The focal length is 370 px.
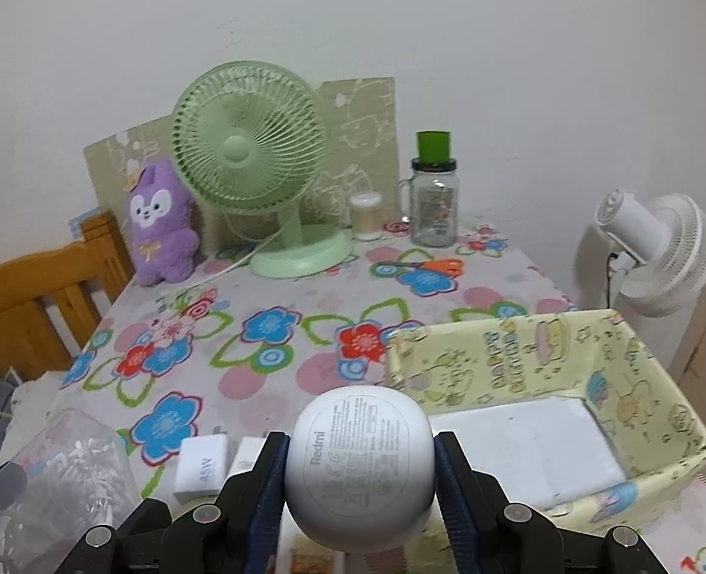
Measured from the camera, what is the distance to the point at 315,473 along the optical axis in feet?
0.308

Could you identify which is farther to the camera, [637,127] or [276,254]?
[637,127]

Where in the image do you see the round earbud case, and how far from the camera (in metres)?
[360, 466], 0.094 metres

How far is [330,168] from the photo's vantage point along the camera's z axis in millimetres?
669

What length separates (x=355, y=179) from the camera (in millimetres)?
683

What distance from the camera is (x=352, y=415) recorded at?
10.7cm

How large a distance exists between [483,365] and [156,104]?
2.213 ft

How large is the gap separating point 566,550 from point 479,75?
2.405 feet

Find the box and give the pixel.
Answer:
(661, 381)

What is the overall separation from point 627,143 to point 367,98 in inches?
24.10

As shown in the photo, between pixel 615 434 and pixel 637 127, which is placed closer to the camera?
pixel 615 434

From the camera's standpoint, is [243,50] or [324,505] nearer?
[324,505]

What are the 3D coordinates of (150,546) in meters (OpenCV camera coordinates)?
(-0.047, 0.056, 0.060)

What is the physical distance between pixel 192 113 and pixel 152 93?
9.81 inches

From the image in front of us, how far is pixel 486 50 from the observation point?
0.569 m

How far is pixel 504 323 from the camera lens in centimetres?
25.8

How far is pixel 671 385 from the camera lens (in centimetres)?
18.3

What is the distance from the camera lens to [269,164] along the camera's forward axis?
442mm

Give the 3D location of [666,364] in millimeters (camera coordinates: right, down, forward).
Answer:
(1211, 238, 1042)
